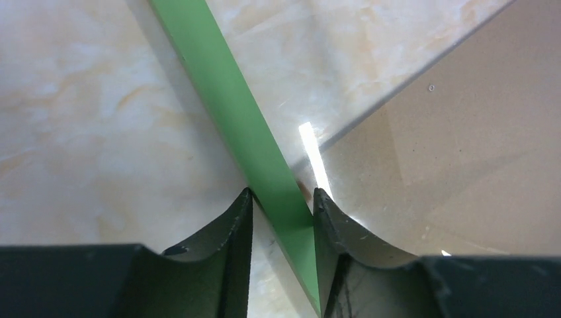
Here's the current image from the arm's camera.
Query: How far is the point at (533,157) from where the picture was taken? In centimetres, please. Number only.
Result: 21.8
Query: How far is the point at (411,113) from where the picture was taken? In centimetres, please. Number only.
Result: 18.2
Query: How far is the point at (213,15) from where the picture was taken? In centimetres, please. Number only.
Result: 14.0
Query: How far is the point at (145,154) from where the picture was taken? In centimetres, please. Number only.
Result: 13.6
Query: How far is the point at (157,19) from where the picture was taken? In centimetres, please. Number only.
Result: 13.3
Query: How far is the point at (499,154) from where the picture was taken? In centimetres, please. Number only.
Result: 20.7
